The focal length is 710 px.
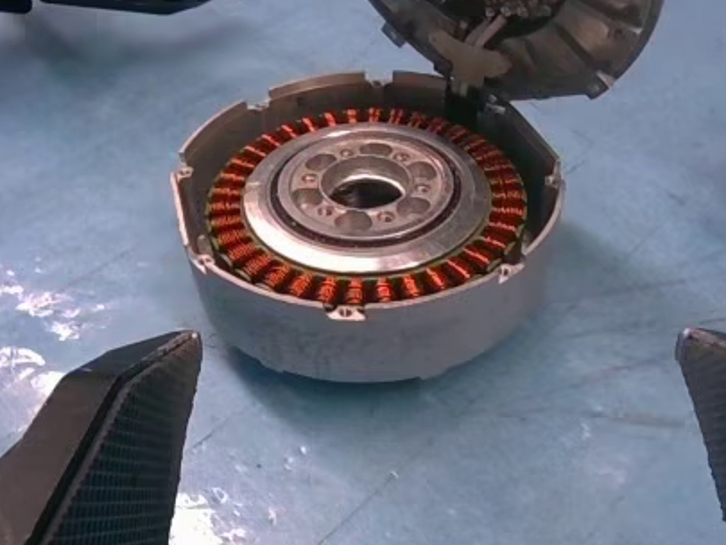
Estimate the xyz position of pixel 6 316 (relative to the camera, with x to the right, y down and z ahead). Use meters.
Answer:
(-0.096, 0.012, 0.191)

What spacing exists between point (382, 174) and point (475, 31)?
0.043 metres

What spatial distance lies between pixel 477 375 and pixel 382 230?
43 millimetres

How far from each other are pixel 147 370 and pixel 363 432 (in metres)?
0.087

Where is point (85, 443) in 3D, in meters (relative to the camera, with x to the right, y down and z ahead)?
(-0.028, 0.017, 0.070)

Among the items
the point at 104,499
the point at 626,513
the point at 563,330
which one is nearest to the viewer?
the point at 104,499

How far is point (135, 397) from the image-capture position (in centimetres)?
8.0

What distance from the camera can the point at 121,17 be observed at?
314 millimetres

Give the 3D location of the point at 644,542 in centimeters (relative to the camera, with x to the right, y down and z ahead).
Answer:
(5.7, 5.5, 14.2)

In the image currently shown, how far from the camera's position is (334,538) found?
146 millimetres

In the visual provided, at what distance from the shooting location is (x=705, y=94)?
25.4 centimetres

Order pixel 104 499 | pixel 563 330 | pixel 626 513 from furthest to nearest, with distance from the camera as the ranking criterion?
pixel 563 330 → pixel 626 513 → pixel 104 499

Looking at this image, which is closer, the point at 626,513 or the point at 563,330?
the point at 626,513

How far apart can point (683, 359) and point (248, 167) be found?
0.121 meters

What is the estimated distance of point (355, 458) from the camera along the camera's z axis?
15.8 centimetres

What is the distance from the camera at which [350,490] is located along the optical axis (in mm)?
153

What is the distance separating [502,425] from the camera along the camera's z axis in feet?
0.534

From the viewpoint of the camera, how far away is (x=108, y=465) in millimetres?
72

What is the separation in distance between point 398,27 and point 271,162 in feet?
0.175

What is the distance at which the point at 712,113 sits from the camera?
246 mm

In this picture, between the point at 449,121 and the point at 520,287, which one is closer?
the point at 520,287

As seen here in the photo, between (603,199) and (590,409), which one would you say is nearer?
(590,409)

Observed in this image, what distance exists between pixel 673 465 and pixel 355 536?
2.78 inches
